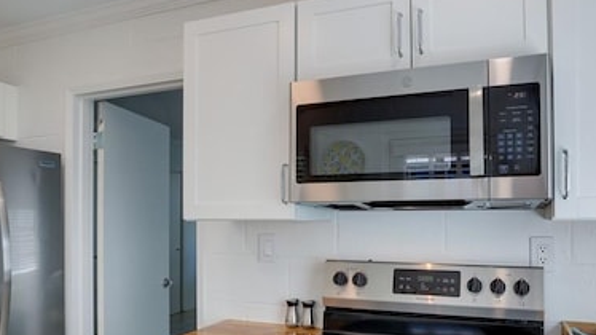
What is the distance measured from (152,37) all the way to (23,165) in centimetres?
88

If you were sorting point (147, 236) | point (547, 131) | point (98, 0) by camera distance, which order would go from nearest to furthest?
point (547, 131), point (98, 0), point (147, 236)

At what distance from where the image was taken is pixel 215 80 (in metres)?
1.80

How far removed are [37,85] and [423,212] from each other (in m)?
2.25

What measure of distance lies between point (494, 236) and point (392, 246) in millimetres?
377

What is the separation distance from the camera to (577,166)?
4.22 ft

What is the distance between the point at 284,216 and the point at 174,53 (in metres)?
1.14

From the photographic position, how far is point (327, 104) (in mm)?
1536

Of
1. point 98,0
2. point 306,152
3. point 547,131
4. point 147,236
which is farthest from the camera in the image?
point 147,236

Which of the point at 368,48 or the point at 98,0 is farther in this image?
the point at 98,0

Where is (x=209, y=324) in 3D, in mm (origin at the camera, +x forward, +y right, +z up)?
(2095, -403, -723)

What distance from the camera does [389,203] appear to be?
5.11 feet

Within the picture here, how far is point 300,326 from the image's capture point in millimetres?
1894

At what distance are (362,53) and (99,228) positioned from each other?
185 centimetres

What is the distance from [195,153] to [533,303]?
1.32 meters

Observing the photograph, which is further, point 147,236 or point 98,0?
point 147,236

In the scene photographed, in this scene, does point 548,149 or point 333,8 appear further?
point 333,8

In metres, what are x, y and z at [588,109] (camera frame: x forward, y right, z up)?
(1.29, 0.82, 0.16)

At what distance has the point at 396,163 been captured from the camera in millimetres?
1428

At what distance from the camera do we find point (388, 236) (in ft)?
5.95

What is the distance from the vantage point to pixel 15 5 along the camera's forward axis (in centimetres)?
246

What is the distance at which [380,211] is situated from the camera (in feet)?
5.99

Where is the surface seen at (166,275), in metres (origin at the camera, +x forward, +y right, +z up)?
(3.26, -0.92, -0.76)
